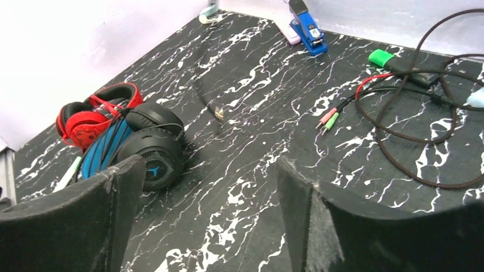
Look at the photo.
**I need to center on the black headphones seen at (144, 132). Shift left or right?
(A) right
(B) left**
(B)

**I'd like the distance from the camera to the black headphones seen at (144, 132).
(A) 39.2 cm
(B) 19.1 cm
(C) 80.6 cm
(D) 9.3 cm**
(A)

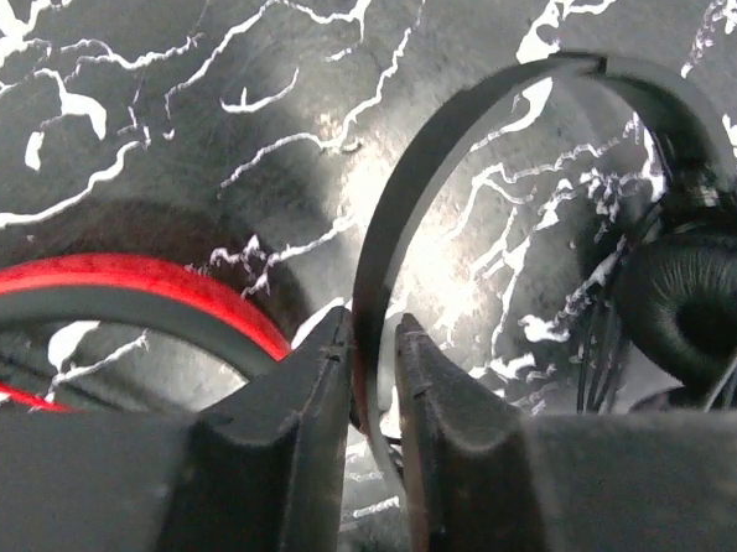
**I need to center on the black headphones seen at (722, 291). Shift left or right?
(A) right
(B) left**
(A)

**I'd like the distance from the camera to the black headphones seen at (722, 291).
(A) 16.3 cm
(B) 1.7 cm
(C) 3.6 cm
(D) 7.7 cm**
(A)

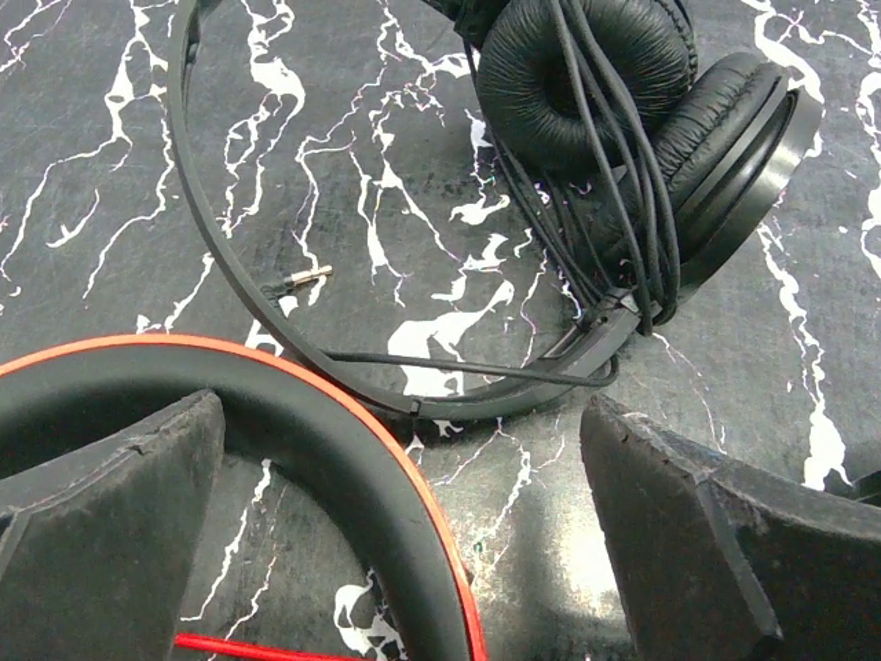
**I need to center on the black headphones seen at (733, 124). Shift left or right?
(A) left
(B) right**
(B)

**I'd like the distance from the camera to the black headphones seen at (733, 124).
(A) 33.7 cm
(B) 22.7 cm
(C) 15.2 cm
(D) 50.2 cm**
(C)

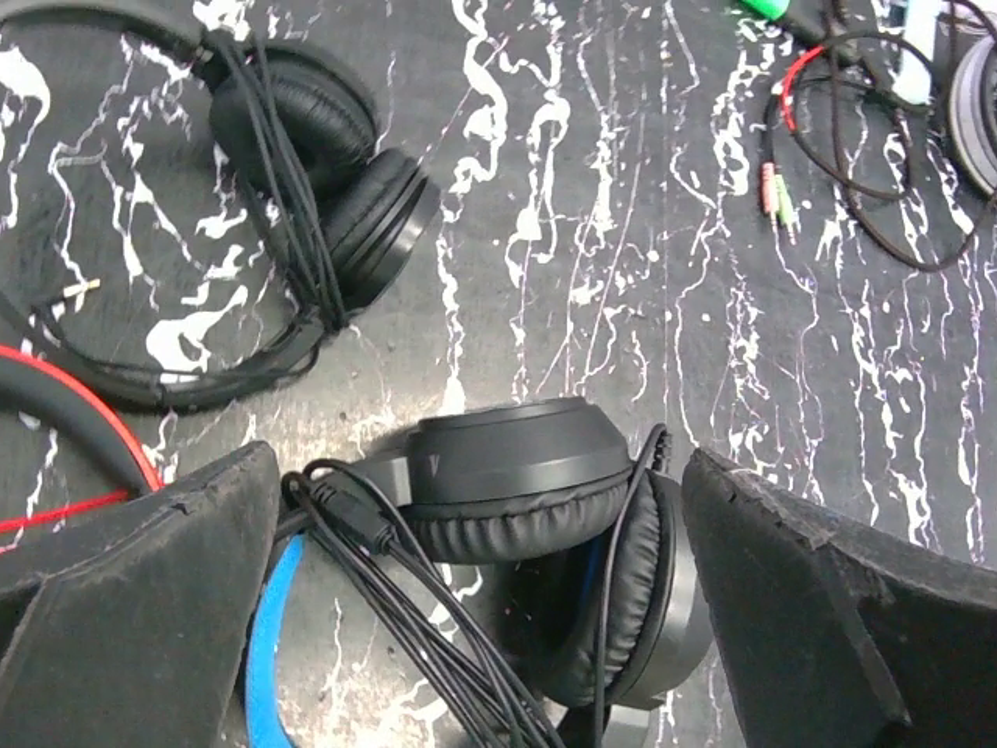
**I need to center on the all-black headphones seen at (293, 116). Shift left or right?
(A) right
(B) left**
(B)

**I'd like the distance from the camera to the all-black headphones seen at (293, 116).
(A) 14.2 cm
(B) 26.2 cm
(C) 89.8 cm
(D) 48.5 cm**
(B)

